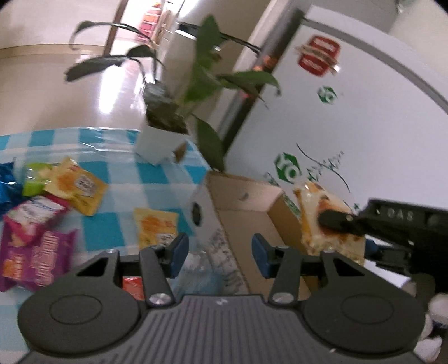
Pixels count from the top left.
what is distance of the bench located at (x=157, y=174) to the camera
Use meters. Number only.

0.376

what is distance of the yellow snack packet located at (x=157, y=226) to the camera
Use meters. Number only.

0.275

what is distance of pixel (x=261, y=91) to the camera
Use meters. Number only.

0.461

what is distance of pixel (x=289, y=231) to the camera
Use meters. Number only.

0.401

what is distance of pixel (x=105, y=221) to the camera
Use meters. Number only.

0.253

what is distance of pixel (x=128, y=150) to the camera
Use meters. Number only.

0.378

